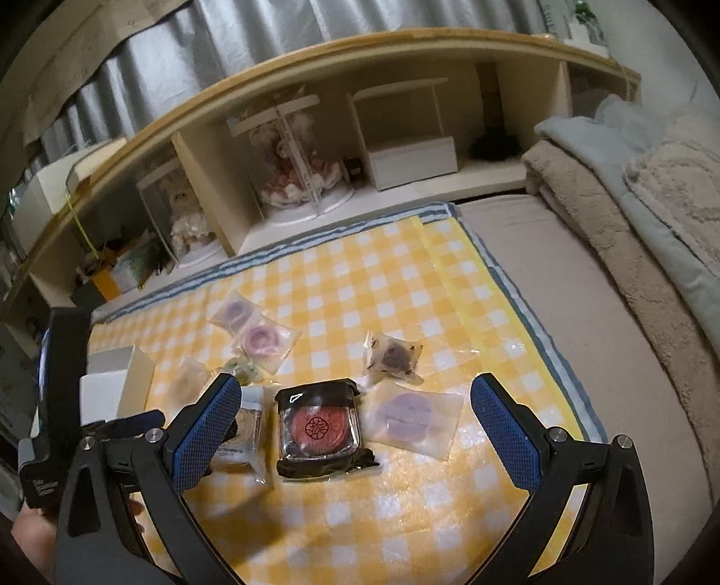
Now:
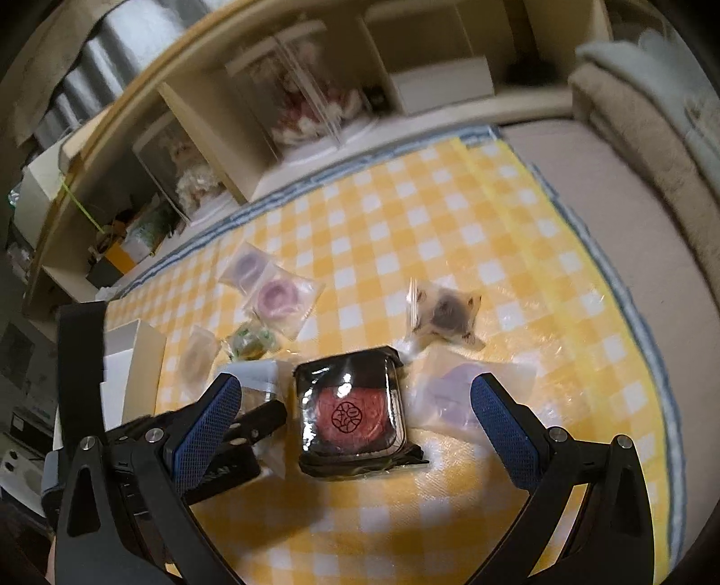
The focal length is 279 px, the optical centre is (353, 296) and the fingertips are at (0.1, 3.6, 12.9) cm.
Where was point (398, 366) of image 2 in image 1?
[356, 394]
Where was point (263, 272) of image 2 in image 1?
[249, 318]
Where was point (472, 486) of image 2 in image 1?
[415, 486]
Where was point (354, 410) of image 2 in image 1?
[322, 423]
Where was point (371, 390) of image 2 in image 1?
[336, 409]
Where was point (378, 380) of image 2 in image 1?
[341, 402]
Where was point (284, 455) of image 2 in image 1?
[265, 462]
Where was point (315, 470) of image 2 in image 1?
[290, 470]
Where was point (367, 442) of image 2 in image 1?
[332, 447]
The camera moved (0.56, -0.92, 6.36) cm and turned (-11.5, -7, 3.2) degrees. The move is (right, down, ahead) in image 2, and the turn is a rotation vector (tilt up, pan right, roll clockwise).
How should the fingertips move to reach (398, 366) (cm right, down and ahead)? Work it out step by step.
Match in image 1: (356, 394)
Lens distortion: too large to triangulate
Depth: about 17.2 cm
Right of the camera: about 2.9 cm
Down from the camera: about 4.4 cm
From the fingertips = (right, down, depth) - fingertips = (2.9, 4.4, 17.2) - (0.1, 3.6, 12.9) = (2.8, 0.8, 4.3) cm
Is that point where the fingertips would close? no
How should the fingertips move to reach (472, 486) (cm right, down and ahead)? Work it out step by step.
Match in image 1: (415, 486)
Lens distortion: too large to triangulate
Depth: about 12.5 cm
Right of the camera: about 7.0 cm
Down from the camera: about 11.2 cm
From the fingertips = (right, down, depth) - fingertips = (7.0, 11.2, 12.5) - (0.1, 3.6, 12.9) = (6.9, 7.6, -0.4) cm
Is that point where the fingertips would close? no
